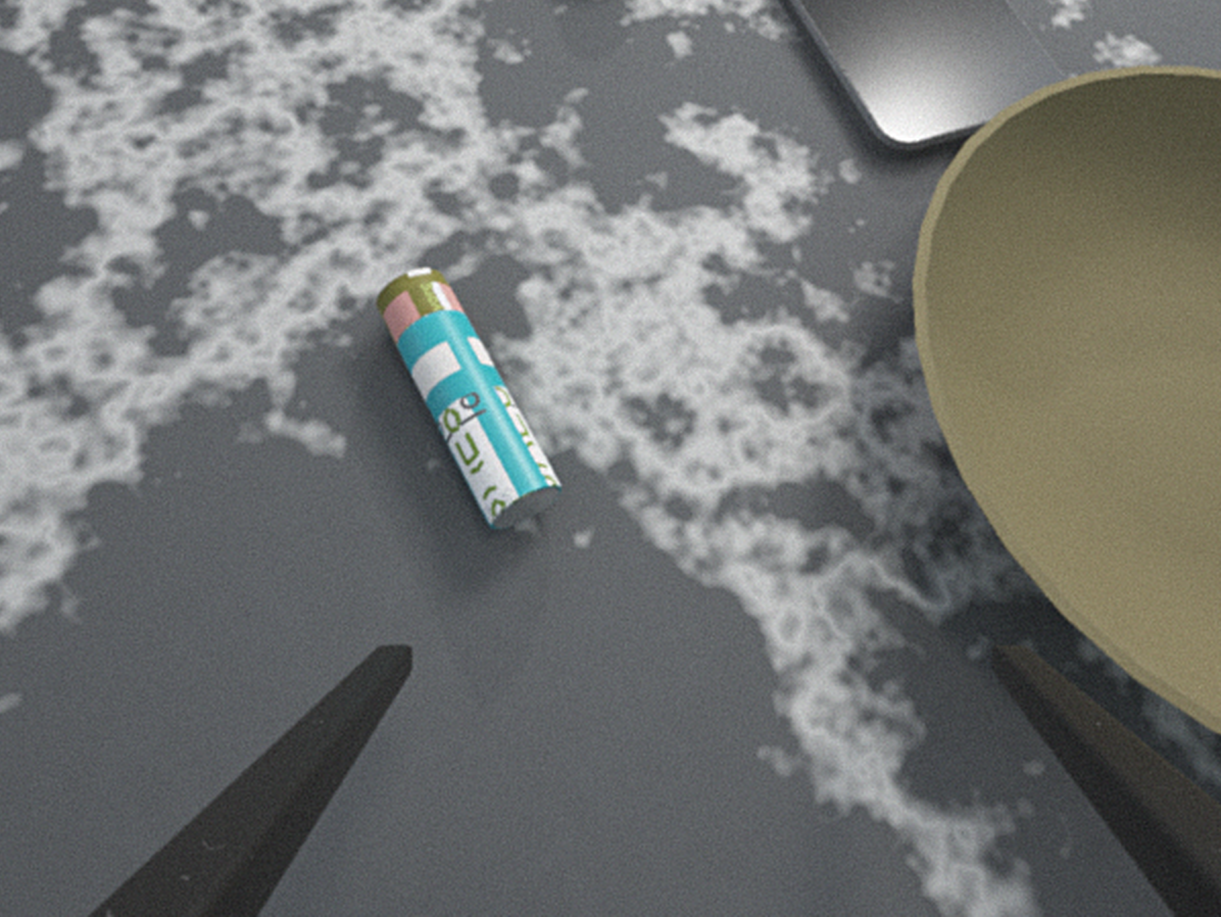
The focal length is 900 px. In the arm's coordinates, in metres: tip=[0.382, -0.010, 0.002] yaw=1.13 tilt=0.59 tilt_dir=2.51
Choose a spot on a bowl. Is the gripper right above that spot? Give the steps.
Bowl: at (1189, 391)
Going straight down, the gripper lands at: (660, 704)
Error right in the picture ≈ 0.145 m
Error up in the picture ≈ 0.083 m
Picture right, in the arm's axes = (cos(yaw), sin(yaw)) = (cos(1.13), sin(1.13)) = (0.427, 0.904)
Picture up, in the arm's axes = (-sin(yaw), cos(yaw)) = (-0.904, 0.427)
Move = error right × picture right + error up × picture up = 0.145 × (0.427, 0.904) + 0.083 × (-0.904, 0.427) = (-0.013, 0.167) m
Target = tip + move = (0.382, -0.010) + (-0.013, 0.167) = (0.369, 0.157) m
Distance to move = √((-0.013)² + 0.167²) = 0.168 m
Lined up (within 0.02 m)? 0.168 ≥ 0.02, so no
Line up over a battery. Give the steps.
Battery: at (468, 399)
Going straight down, the gripper lands at: (660, 704)
Error right in the picture ≈ -0.047 m
Error up in the picture ≈ 0.064 m
Picture right, in the arm's axes = (cos(yaw), sin(yaw)) = (cos(1.13), sin(1.13)) = (0.427, 0.904)
Picture up, in the arm's axes = (-sin(yaw), cos(yaw)) = (-0.904, 0.427)
Move = error right × picture right + error up × picture up = -0.047 × (0.427, 0.904) + 0.064 × (-0.904, 0.427) = (-0.078, -0.015) m
Target = tip + move = (0.382, -0.010) + (-0.078, -0.015) = (0.304, -0.025) m
Distance to move = √((-0.078)² + (-0.015)²) = 0.079 m
Lined up to begin with (within 0.02 m)? 0.079 ≥ 0.02, so no
